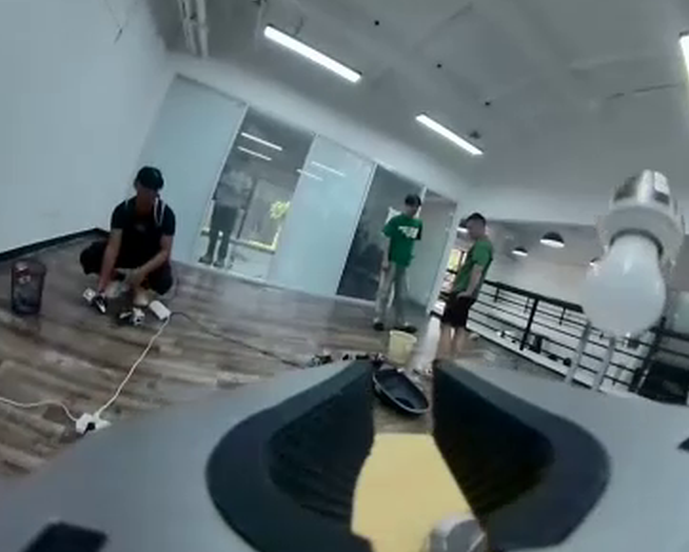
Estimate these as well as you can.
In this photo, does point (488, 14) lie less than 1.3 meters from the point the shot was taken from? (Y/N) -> N
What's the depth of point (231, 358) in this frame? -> approximately 2.08 meters
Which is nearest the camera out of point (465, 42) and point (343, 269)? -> point (465, 42)
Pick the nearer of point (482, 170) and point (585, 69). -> point (585, 69)
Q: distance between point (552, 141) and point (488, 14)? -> approximately 2.45 meters
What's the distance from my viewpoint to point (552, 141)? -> approximately 3.50 meters
